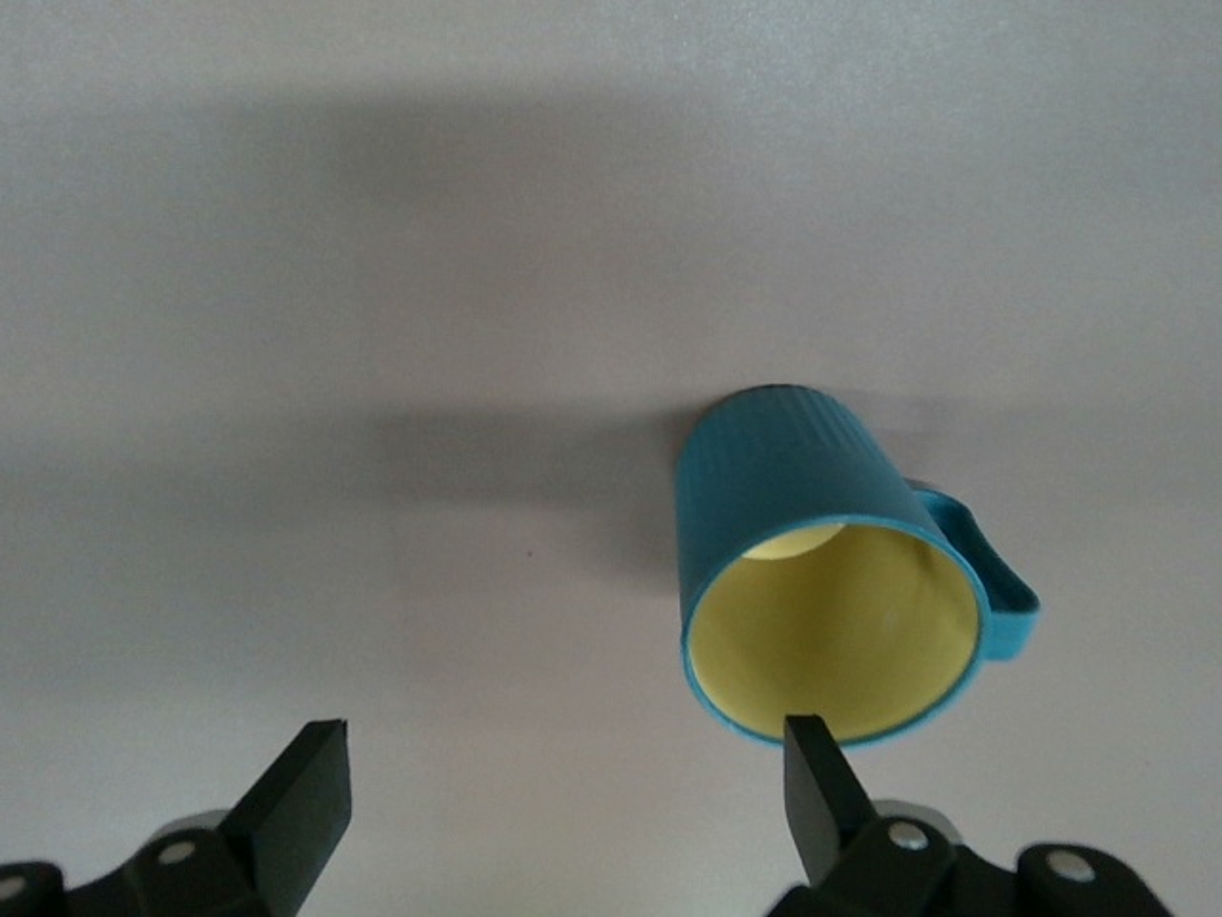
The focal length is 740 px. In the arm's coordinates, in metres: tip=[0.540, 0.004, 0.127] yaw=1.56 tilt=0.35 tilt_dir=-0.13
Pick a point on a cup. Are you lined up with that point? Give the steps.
Cup: at (825, 574)
Spot straight below the gripper: (597, 462)
Offset right in the picture ≈ 0.085 m
Offset up in the picture ≈ -0.034 m
Picture right, in the arm's axes = (cos(yaw), sin(yaw)) = (cos(1.56), sin(1.56)) = (0.011, 1.000)
Picture up, in the arm's axes = (-sin(yaw), cos(yaw)) = (-1.000, 0.011)
Move = offset right × picture right + offset up × picture up = 0.085 × (0.011, 1.000) + (-0.034) × (-1.000, 0.011) = (0.035, 0.085) m
Target = tip + move = (0.540, 0.004) + (0.035, 0.085) = (0.575, 0.089) m
Length of the move = √(0.035² + 0.085²) = 0.092 m
Lined up (within 0.02 m)? 0.092 ≥ 0.02, so no
